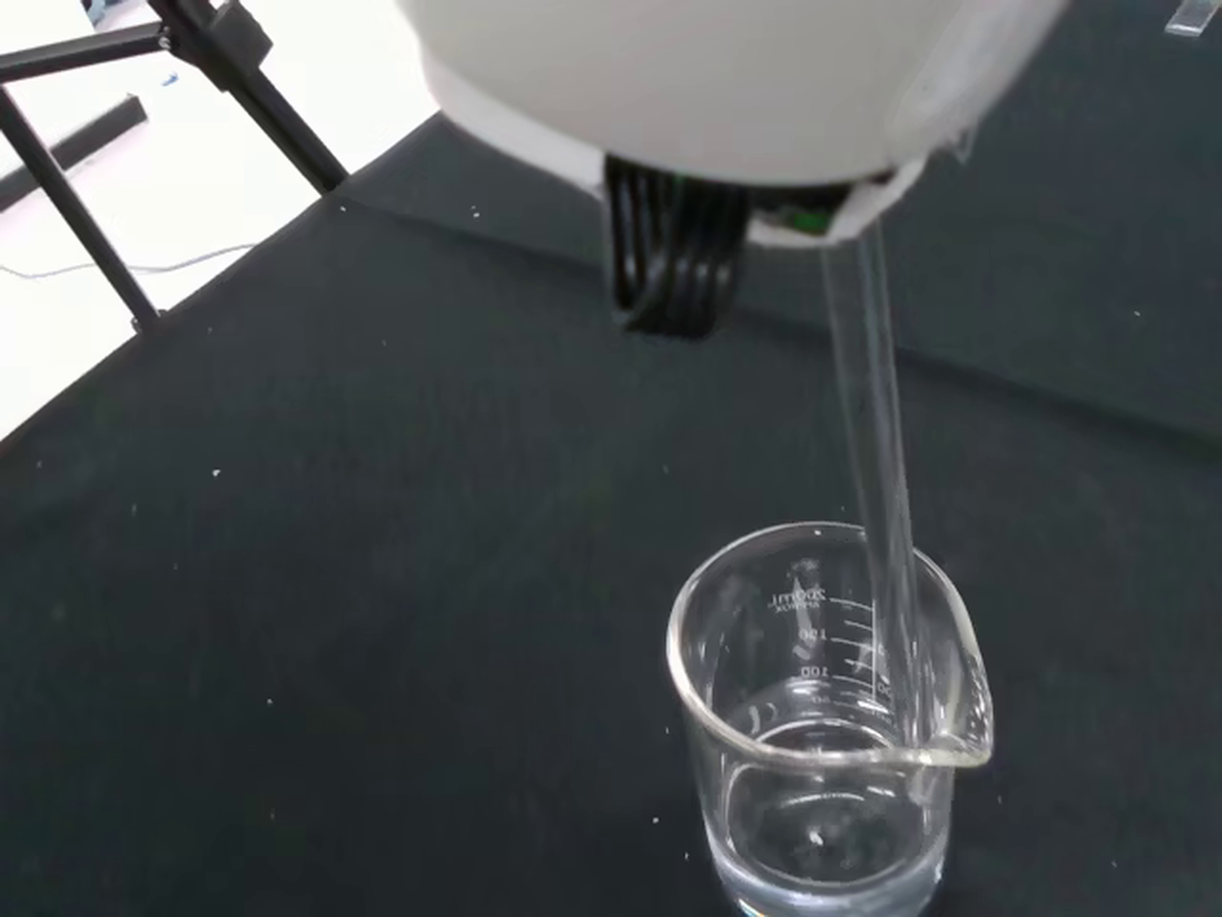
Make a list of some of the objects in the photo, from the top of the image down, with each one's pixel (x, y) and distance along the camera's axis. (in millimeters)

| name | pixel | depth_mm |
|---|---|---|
| black metal stand | [226, 42] | 583 |
| clear glass beaker | [730, 661] | 297 |

